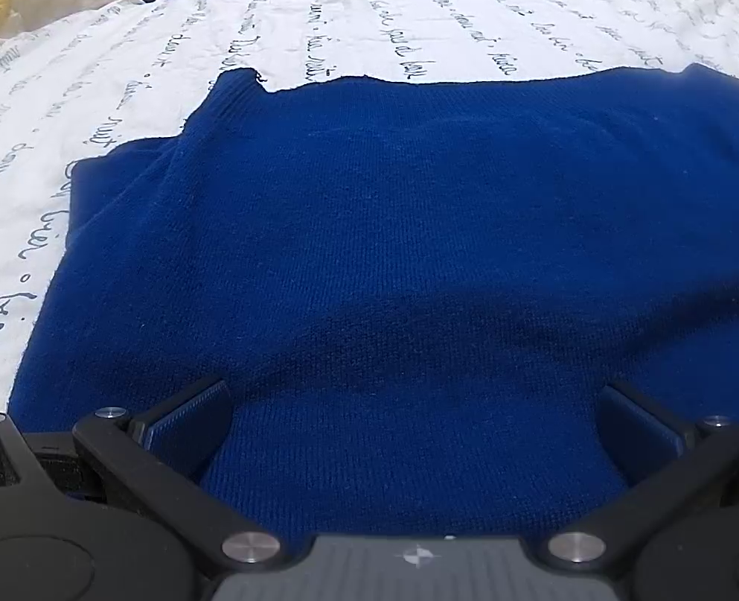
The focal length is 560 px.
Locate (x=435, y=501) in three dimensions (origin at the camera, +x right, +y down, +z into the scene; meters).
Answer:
(0.015, 0.047, 0.123)

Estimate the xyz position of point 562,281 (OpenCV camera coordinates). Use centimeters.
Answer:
(6.0, -0.5, 16.6)

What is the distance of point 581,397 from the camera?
0.468 ft

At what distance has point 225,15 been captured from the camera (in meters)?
0.497

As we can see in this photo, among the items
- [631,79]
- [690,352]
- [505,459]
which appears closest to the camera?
[505,459]

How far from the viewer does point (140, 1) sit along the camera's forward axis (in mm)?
613

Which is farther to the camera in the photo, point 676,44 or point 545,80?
point 676,44

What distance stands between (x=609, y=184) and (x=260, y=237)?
0.136 meters

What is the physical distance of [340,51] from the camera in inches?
15.40

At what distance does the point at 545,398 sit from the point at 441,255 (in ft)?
0.188

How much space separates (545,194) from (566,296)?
0.184ft

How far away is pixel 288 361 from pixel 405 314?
0.036 m

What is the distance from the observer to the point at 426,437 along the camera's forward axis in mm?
138

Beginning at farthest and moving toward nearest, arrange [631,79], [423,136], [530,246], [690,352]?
[631,79]
[423,136]
[530,246]
[690,352]

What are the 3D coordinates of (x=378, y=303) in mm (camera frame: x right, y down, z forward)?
(3, 1, 162)

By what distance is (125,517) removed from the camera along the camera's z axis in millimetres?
65

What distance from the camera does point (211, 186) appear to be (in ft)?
0.694

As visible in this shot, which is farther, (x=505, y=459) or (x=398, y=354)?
(x=398, y=354)

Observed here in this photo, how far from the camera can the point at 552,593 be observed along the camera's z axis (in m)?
0.053

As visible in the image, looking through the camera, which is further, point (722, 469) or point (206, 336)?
point (206, 336)

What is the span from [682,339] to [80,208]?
9.53 inches

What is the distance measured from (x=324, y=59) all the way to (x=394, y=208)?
234 millimetres

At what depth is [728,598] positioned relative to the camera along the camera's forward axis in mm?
45
